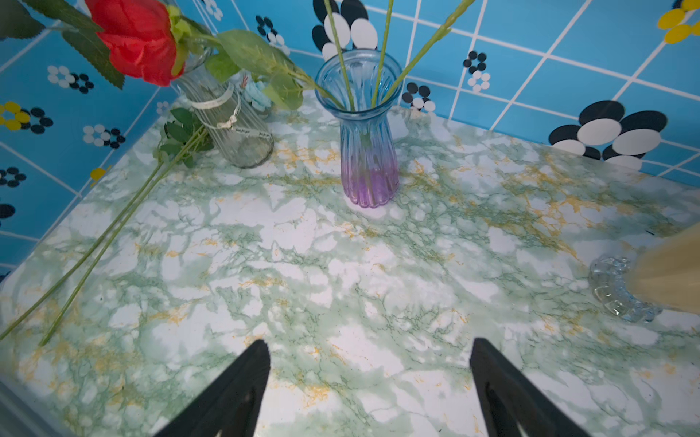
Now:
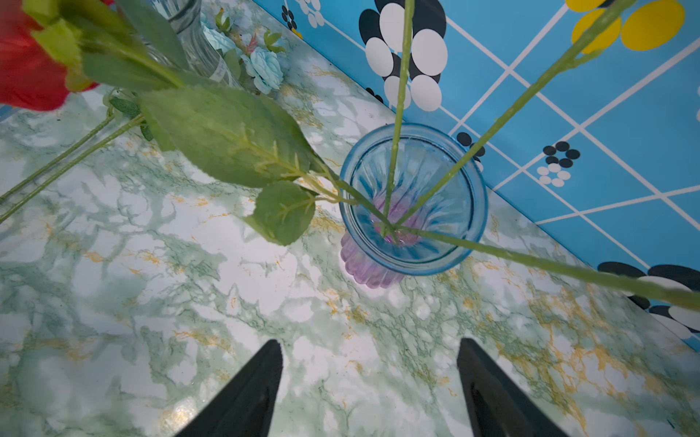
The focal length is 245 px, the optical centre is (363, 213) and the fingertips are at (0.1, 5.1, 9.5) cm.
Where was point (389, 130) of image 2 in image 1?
[336, 58]
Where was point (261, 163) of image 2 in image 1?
[269, 67]
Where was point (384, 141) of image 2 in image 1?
[335, 65]
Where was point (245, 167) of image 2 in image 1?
[262, 71]
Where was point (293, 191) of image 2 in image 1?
[288, 81]
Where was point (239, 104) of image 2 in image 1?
[250, 39]
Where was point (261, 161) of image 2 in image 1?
[269, 66]
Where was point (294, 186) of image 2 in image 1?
[288, 78]
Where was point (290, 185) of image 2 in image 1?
[286, 77]
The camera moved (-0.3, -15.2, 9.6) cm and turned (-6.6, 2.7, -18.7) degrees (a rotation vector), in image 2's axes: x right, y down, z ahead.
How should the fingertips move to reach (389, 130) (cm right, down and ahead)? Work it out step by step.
Same point in image 1: (336, 58)
Lens distortion: small, but non-square pixels can throw off triangulation
Depth by eye ≈ 18.1 cm
Right of the camera ≈ 2.0 cm
Down from the camera ≈ -5.8 cm
Offset = (right, down, depth) - fingertips = (2.0, -5.8, 18.1) - (0.1, 5.1, 9.5) = (1.9, -10.9, 8.6) cm
Is that point where the fingertips would close? no
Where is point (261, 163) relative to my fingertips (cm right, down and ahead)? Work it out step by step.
Same point in image 1: (269, 67)
Lens distortion: small, but non-square pixels can throw off triangulation
Depth by eye ≈ 10.8 cm
Right of the camera = (x - centre x) * depth / focal length = (261 - 363) * 10.8 / 245 = -4.5 cm
Down from the camera = (y - centre y) * depth / focal length = (163 - 213) * 10.8 / 245 = -2.2 cm
Offset = (right, down, depth) - fingertips = (-4.5, -2.2, 10.8) - (0.1, 5.1, 9.5) = (-4.6, -7.3, 1.3) cm
Is that point where the fingertips would close? no
